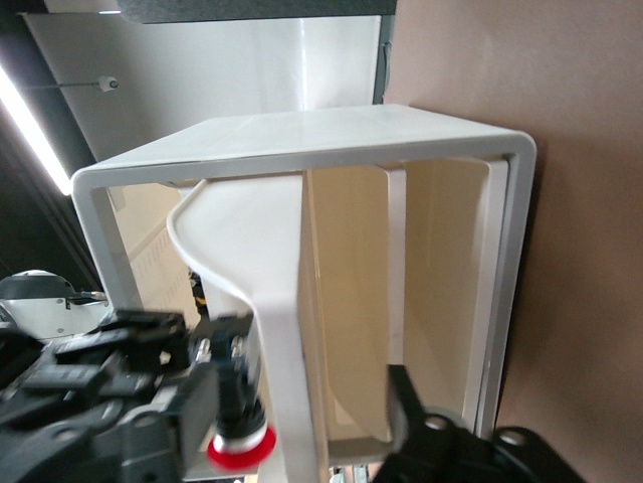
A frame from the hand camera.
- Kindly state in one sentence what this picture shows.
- The picture shows a close view of a white, divided container with black gripper parts in front of it.
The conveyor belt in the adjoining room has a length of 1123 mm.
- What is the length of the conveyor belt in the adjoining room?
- The length of the conveyor belt is 1123 mm.
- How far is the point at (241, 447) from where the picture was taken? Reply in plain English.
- 19.6 centimeters, roughly.
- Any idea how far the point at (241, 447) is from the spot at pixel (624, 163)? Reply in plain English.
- My estimate is 23.3 centimeters.
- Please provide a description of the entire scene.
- A white container with internal dividers occupies the centre of the view, beside a plain brownish surface on the right. Black mechanical parts extend into the lower part of the picture, one of them ending in a round red piece. A bright strip light is visible at the upper left against a dark area.
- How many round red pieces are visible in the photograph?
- There is one round red piece visible.
